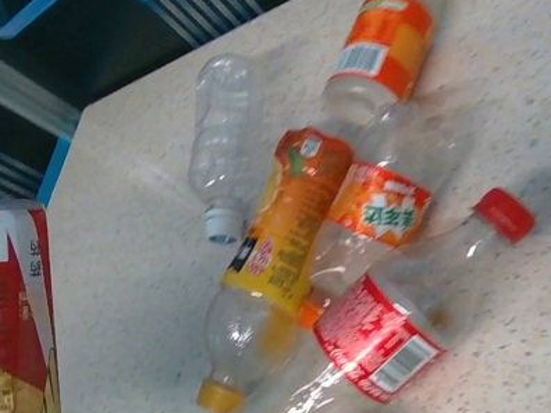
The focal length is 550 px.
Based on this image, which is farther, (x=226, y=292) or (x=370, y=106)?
(x=370, y=106)

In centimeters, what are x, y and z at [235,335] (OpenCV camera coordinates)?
(-2.6, 8.4, 34.7)

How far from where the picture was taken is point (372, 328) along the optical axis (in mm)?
276

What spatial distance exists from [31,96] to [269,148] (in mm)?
533

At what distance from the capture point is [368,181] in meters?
0.33

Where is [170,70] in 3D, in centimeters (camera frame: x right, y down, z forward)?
(-13.6, -17.5, 72.2)

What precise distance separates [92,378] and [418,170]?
1.252ft

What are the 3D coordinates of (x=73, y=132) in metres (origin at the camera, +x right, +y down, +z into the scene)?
(-0.333, -0.120, 0.910)

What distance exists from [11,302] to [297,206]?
0.637ft

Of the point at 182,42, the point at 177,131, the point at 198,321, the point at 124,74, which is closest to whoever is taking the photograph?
the point at 198,321

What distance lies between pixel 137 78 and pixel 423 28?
509mm

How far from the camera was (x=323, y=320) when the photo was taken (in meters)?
0.30

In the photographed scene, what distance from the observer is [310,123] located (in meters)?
0.48

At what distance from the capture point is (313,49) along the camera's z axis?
531mm

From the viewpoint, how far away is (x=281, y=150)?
0.39 metres

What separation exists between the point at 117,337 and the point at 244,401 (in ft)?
0.80

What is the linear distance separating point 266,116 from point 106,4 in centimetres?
29.4

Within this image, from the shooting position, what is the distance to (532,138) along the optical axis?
1.100 feet

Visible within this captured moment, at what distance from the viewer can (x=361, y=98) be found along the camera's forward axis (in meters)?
0.39

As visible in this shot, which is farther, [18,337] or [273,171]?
[273,171]

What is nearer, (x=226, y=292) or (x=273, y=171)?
(x=226, y=292)

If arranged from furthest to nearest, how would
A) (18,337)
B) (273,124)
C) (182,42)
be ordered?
(182,42), (273,124), (18,337)

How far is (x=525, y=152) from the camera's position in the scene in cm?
33.4
